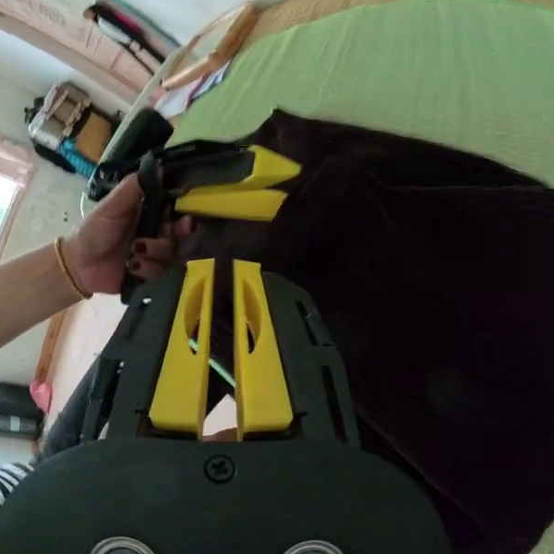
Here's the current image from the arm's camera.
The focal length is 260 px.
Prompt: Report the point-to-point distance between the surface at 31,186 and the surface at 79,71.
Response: 2.17 m.

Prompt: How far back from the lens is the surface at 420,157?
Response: 0.31 m.

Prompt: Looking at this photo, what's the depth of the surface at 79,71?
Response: 1.86 m.

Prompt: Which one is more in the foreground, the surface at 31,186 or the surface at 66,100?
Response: The surface at 66,100.

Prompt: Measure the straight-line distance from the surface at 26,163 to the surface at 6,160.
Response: 0.36 m.

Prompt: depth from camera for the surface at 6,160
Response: 2.36 m.

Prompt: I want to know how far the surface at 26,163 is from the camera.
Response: 2.61 m.

